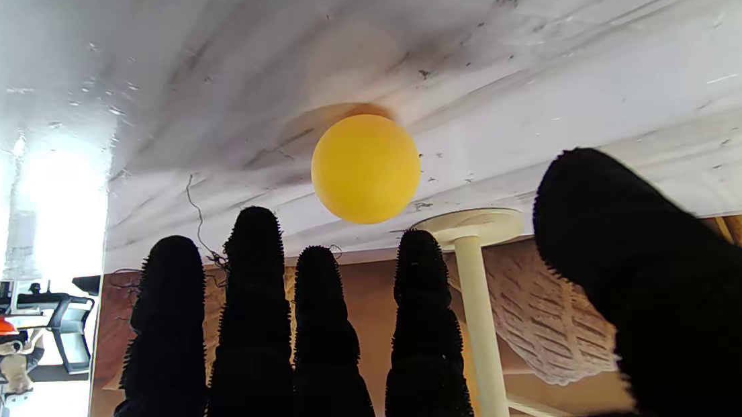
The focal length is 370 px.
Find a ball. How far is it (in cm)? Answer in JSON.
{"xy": [365, 166], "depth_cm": 12.0}
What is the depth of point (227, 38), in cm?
9.7
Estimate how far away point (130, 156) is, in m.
0.157
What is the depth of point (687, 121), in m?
0.153
